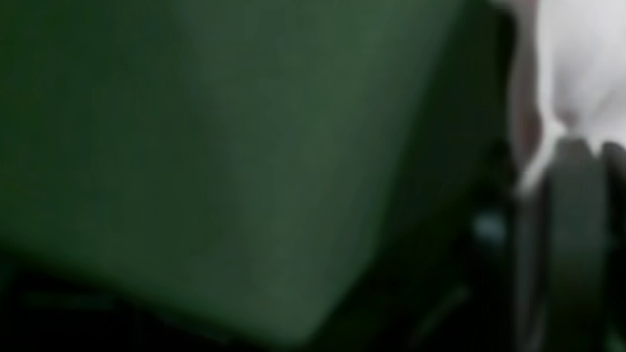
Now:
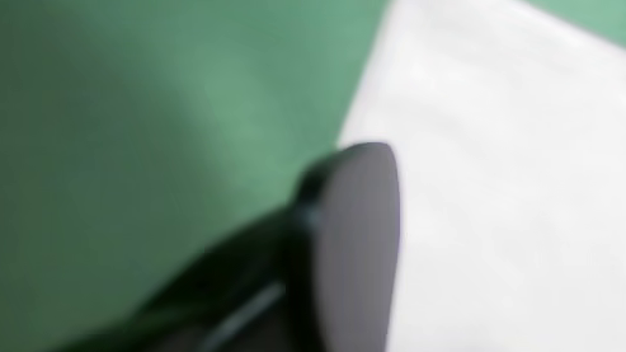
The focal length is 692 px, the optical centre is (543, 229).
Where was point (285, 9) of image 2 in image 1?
out of view
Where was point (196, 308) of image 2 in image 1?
on the gripper
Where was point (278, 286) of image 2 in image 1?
on the gripper
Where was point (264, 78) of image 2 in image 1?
out of view
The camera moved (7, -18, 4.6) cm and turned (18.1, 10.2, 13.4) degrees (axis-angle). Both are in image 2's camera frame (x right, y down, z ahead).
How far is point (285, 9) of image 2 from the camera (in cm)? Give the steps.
Same point in image 1: out of view, so can't triangulate
Estimated depth ≈ 18.0 cm
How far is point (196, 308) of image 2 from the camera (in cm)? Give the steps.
Same point in image 1: it moves with the camera, so can't triangulate
Estimated depth ≈ 7.5 cm
